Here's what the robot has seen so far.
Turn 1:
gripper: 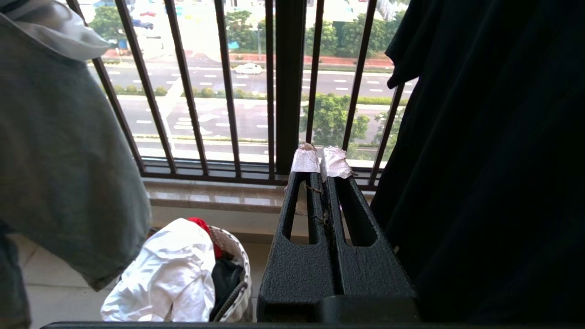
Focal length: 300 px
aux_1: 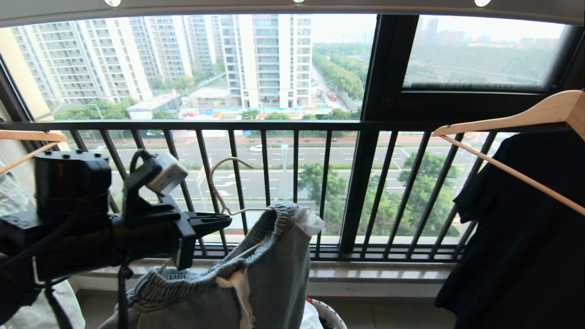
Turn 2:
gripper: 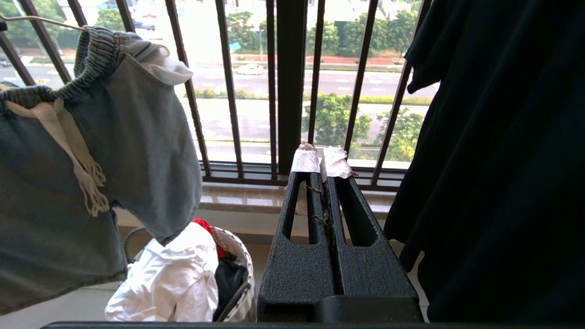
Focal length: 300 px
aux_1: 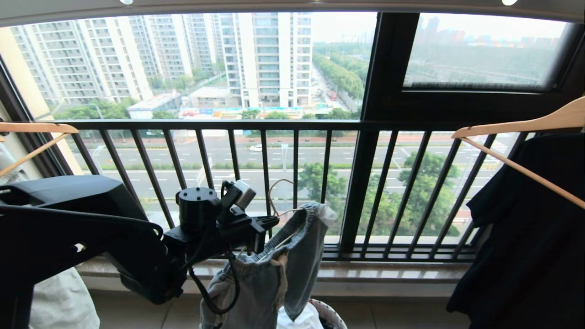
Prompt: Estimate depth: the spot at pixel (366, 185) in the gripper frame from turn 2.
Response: Looks like 1183 millimetres.

